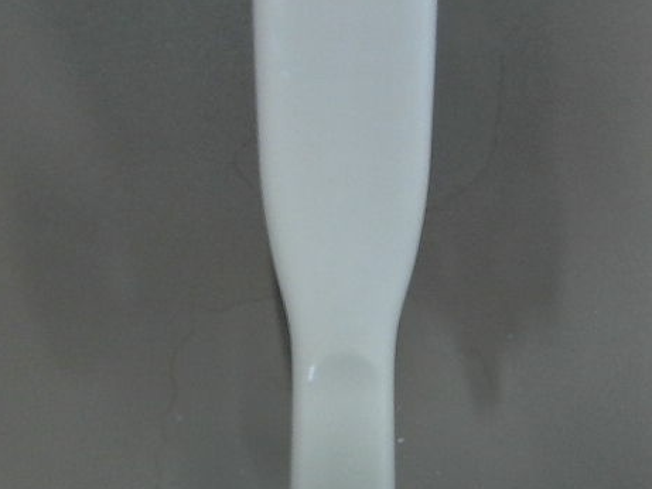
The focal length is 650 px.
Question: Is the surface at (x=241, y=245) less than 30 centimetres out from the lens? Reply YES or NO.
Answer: YES

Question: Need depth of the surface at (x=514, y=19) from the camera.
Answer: Somewhere near 18.9 centimetres.

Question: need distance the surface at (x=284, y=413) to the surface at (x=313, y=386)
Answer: Estimated: 2.2 centimetres.

